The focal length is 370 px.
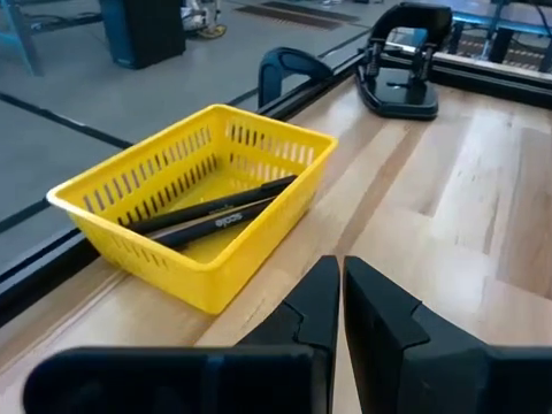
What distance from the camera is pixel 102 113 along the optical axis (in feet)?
7.86

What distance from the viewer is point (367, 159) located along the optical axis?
0.36 m

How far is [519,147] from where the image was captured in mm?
386

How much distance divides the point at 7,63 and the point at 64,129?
132.6cm

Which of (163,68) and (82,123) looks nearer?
(82,123)

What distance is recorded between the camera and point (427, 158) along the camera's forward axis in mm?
362

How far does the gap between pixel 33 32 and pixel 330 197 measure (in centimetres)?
356.4

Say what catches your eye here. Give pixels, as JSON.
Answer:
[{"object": "yellow bin", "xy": [189, 200]}]

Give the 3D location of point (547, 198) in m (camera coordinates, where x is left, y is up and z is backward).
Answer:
(-0.244, 0.008, -0.310)

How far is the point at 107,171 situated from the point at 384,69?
0.44 meters

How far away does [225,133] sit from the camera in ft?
1.03

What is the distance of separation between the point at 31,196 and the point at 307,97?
66.01 inches

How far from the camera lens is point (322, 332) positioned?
6.2 cm

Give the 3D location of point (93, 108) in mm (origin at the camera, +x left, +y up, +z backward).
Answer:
(1129, 614, -2437)

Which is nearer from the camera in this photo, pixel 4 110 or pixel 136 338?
pixel 136 338

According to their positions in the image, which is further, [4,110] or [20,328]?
[4,110]

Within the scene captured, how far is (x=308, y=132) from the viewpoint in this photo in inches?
10.80

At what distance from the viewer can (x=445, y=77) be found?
0.53 m
